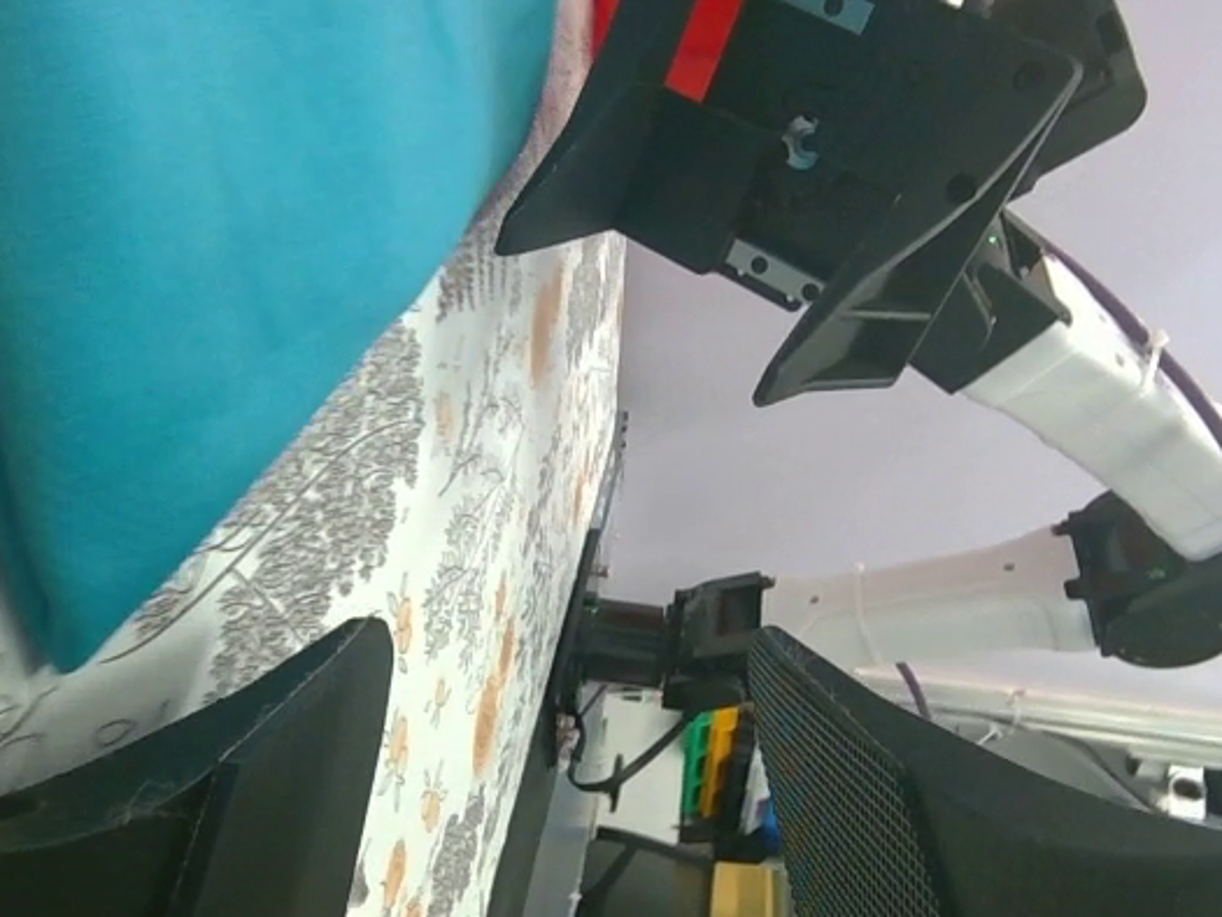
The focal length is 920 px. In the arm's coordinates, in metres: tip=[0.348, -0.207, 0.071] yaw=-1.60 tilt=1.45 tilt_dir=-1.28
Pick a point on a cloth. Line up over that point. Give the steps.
Cloth: at (152, 189)
Spot straight below the gripper: (245, 607)
Offset right in the image ≈ -0.019 m
Offset up in the image ≈ 0.073 m
Image right, in the arm's axes = (cos(yaw), sin(yaw)) = (cos(-1.60), sin(-1.60)) = (-0.029, -1.000)
Image up, in the arm's axes = (-sin(yaw), cos(yaw)) = (1.000, -0.029)
Move = offset right × image right + offset up × image up = -0.019 × (-0.029, -1.000) + 0.073 × (1.000, -0.029) = (0.074, 0.017) m
Target = tip + move = (0.348, -0.207) + (0.074, 0.017) = (0.422, -0.190) m
Length of the move = √(0.074² + 0.017²) = 0.076 m
Lined up already (within 0.02 m)? 0.076 ≥ 0.02, so no
